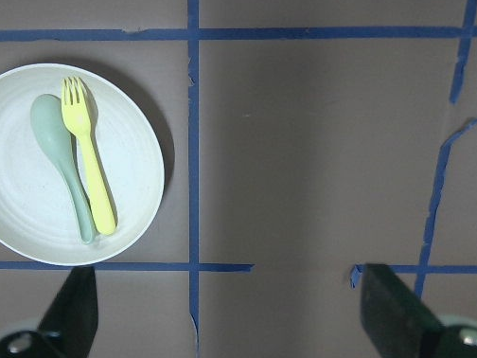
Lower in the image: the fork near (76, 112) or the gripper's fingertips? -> the gripper's fingertips
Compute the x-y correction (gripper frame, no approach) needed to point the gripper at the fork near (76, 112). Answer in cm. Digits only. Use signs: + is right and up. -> [-12.6, 3.8]
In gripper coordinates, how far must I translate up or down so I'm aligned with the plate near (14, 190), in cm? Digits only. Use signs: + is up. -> -4.3
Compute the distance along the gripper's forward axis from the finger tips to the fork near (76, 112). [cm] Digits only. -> 25.3
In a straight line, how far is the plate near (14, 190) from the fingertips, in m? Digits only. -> 0.345
